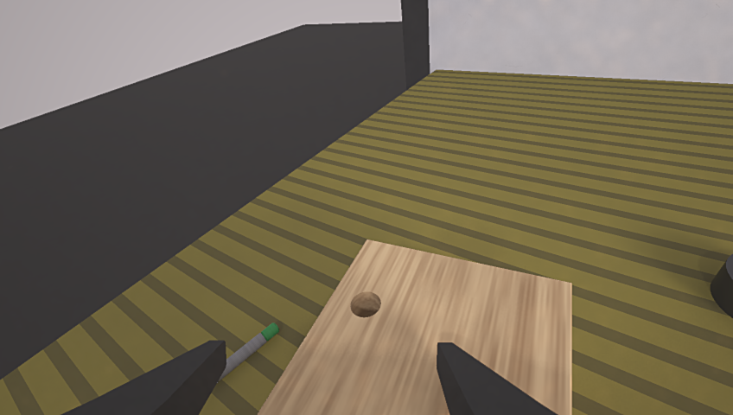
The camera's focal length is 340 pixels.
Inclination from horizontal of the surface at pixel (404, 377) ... 0 deg
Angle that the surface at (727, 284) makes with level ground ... 90 deg
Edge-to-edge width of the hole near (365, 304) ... 0.012 m
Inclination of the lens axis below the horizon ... 37 deg
